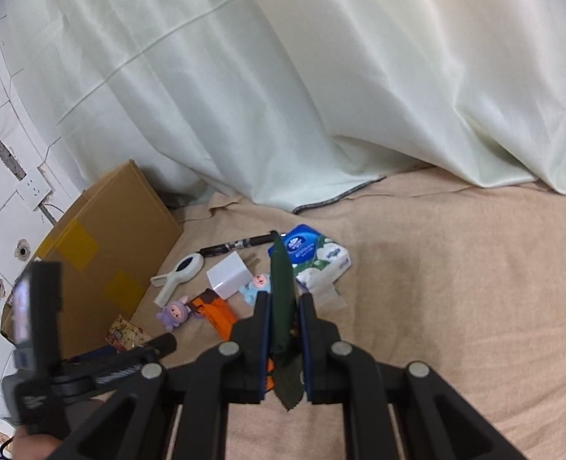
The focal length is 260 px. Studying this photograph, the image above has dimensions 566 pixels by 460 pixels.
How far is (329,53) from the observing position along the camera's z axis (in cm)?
18.5

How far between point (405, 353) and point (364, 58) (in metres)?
0.234

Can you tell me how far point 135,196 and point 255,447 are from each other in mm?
368

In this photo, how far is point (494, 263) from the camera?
161 millimetres

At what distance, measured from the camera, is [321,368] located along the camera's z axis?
0.070 meters

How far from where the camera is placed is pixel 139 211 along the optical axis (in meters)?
0.356

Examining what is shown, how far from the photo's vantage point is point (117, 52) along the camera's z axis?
230mm

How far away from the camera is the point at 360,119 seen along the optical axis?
0.751ft

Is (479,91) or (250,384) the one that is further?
(479,91)

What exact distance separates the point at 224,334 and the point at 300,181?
23.1cm

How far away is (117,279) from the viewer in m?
0.308

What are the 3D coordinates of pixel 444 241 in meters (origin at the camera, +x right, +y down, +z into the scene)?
(0.149, 0.010, 0.202)

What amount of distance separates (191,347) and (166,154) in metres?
0.281

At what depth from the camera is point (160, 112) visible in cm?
30.3

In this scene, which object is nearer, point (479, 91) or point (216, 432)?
point (216, 432)

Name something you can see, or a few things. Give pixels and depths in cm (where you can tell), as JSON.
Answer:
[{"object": "dark green flat packet", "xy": [284, 309], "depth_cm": 10.6}, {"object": "socket", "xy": [33, 190]}, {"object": "pale curtain", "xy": [284, 76], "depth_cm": 26.8}, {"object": "brown cardboard box", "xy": [105, 259], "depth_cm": 29.3}]

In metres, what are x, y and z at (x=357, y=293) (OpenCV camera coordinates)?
(0.064, 0.055, 0.208)

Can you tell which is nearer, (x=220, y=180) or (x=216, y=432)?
(x=216, y=432)
